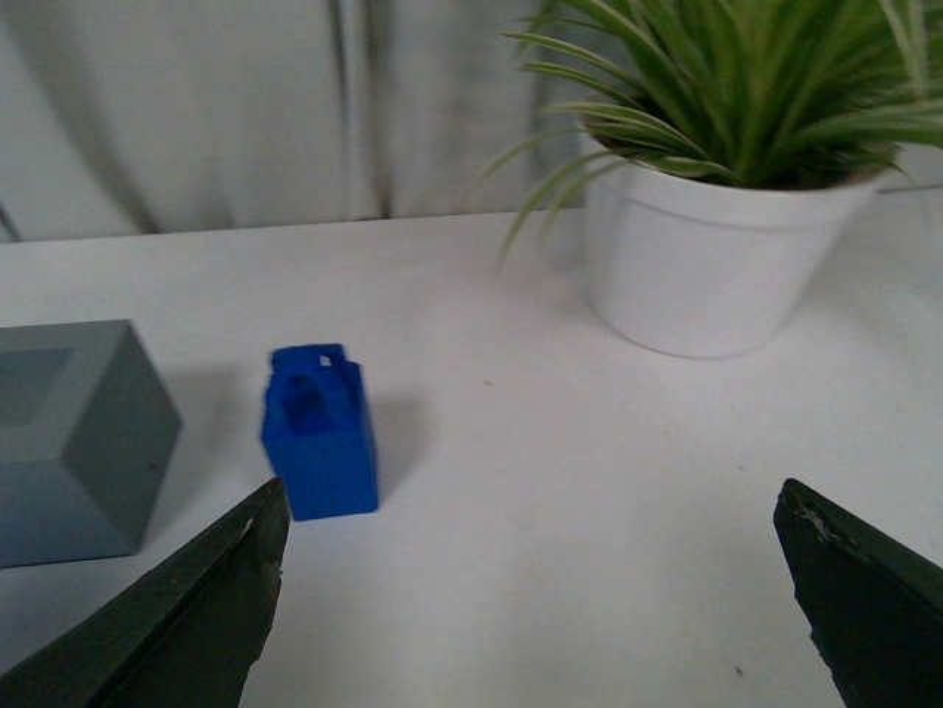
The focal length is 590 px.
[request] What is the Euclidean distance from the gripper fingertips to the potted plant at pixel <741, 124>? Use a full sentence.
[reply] Measured at the fingertips, my distance to the potted plant at pixel <741, 124> is 31.9 centimeters.
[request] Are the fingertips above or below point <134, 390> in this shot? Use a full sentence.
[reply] In the shot, the fingertips are below point <134, 390>.
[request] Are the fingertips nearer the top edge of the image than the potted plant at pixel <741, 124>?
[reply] No.
